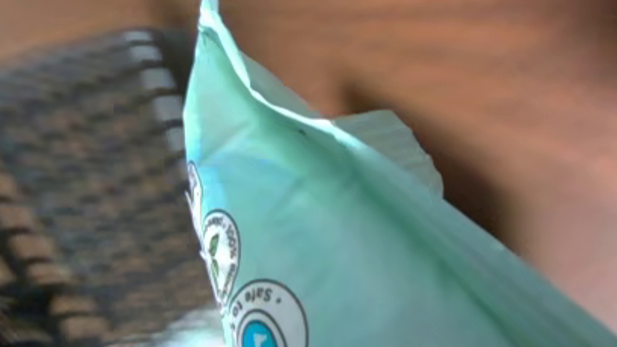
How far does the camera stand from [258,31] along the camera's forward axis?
13.36 inches

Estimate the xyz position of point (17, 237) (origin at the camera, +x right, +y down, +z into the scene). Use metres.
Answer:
(-0.297, 0.065, 0.493)

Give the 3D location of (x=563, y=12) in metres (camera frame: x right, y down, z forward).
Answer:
(0.064, -0.040, 0.124)

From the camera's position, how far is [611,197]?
0.448 feet

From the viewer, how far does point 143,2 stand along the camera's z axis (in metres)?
0.786

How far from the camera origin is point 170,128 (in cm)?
52.8

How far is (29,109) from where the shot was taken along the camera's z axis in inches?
19.23

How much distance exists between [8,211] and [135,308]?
169 mm

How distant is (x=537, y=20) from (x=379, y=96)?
0.331ft

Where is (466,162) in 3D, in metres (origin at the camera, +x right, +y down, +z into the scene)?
(0.061, -0.004, 0.192)

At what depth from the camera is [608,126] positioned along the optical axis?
0.418 feet

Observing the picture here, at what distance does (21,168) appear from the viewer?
49.1 centimetres

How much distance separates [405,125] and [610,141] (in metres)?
0.102

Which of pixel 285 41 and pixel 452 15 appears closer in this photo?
pixel 452 15

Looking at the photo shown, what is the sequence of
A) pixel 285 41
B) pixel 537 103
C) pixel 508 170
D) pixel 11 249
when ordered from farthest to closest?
pixel 11 249 → pixel 285 41 → pixel 508 170 → pixel 537 103

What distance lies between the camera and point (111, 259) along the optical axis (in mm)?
534

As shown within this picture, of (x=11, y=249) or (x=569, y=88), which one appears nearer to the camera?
(x=569, y=88)

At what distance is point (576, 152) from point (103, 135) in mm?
470

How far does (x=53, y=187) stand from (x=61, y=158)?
0.031 meters

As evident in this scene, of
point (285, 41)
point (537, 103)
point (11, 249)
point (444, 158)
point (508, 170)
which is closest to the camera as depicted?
point (537, 103)

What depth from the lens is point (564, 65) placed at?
13.1 centimetres

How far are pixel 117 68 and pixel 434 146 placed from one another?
406 mm

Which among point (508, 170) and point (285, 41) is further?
point (285, 41)
